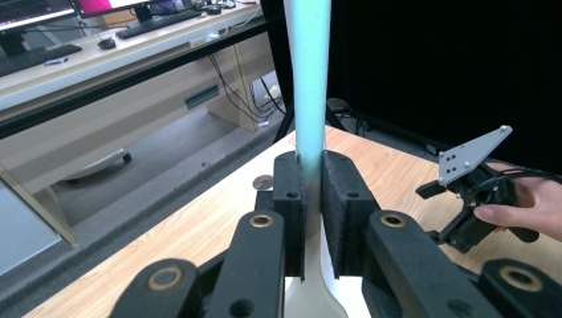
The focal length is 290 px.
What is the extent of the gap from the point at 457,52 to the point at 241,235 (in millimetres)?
1384

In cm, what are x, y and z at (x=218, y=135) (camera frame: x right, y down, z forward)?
(-42.6, -15.9, 194.4)

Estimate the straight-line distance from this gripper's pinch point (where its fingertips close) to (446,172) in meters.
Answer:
0.300

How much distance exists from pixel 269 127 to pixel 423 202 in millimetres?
1488

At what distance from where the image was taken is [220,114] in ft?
6.917

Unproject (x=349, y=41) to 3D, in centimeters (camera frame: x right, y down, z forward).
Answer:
(35.6, -61.6, 150.2)

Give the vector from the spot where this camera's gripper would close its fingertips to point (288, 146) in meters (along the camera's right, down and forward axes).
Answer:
(0.008, -0.039, 0.585)

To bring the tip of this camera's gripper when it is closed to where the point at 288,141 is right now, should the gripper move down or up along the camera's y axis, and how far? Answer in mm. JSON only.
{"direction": "up", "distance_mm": 53}

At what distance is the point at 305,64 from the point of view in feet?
0.269

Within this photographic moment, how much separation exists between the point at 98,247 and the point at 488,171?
5.033 feet

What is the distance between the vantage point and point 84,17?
1.379 meters

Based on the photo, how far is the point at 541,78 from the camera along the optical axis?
1.013 meters

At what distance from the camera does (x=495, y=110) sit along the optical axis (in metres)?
1.183

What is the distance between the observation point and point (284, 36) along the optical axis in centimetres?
152.5

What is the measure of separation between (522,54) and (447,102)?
1.092ft

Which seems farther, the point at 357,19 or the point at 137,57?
the point at 357,19

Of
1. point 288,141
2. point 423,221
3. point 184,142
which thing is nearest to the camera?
point 423,221

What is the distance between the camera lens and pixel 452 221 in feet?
1.190

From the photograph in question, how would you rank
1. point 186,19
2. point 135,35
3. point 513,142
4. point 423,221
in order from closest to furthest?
point 423,221
point 513,142
point 135,35
point 186,19

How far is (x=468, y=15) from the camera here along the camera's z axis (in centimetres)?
105.6

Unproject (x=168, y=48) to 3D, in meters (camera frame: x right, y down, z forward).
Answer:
(-0.520, -0.514, 1.327)

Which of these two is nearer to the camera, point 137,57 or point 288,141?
point 288,141

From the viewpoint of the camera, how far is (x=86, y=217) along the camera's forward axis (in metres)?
1.501

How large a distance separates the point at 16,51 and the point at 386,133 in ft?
6.499

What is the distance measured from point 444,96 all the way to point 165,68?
1.199 meters

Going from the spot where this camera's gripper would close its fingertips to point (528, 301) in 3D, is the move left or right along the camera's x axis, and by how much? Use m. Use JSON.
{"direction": "right", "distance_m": 0.033}
